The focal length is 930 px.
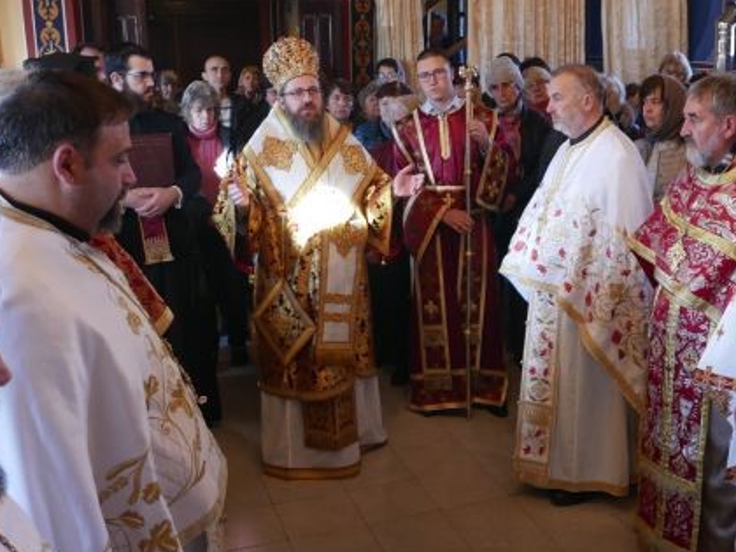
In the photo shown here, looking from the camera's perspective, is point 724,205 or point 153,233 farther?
point 153,233

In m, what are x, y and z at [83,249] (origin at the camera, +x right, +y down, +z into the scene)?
(-0.60, -0.06, 2.04)

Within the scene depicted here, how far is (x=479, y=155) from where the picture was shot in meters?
5.27

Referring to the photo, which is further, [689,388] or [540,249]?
[540,249]

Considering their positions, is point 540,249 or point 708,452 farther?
point 540,249

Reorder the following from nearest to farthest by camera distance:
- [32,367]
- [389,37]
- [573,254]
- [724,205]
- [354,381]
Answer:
[32,367]
[724,205]
[573,254]
[354,381]
[389,37]

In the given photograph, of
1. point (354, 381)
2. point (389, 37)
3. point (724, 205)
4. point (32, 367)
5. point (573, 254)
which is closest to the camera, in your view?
point (32, 367)

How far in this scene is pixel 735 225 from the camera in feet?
10.5

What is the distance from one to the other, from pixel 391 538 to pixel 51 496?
2.52 m

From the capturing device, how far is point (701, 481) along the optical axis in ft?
11.4

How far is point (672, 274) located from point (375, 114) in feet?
11.8

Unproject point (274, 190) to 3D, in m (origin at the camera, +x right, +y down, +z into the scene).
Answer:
(-0.44, -0.42, 4.51)

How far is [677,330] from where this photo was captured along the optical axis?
347 cm

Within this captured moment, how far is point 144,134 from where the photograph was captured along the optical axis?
4.65 m

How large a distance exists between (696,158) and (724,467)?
1175 mm

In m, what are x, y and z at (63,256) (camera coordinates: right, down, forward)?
(-0.62, -0.04, 1.96)

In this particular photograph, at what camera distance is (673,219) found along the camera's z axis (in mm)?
3451

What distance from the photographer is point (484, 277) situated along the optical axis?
5456 millimetres

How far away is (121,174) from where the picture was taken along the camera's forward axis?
2.07 metres

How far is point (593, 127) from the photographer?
161 inches

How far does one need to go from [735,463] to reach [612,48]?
33.2 feet

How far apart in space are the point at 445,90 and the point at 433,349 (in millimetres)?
1527

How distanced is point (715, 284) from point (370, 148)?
10.4 feet
